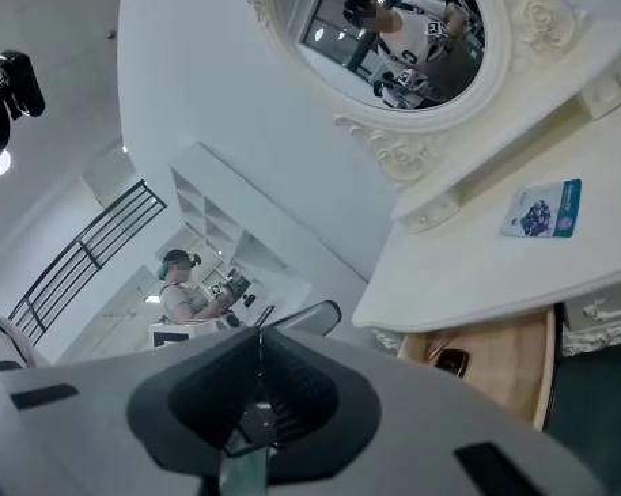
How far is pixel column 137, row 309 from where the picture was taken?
3.10 m.
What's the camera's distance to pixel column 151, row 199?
2.82 m.
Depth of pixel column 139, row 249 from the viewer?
2.43 m.
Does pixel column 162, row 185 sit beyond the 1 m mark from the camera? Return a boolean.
True
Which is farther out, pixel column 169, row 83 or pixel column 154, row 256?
Pixel column 154, row 256.
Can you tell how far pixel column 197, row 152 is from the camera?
1.08 m.
